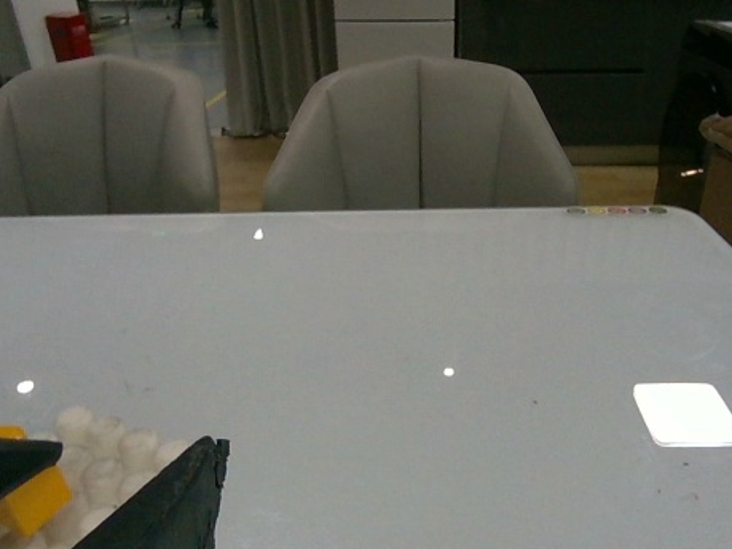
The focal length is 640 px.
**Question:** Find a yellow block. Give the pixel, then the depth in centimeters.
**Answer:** (32, 497), 36.9 centimetres

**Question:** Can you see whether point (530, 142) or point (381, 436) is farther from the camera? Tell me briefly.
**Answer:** Point (530, 142) is more distant.

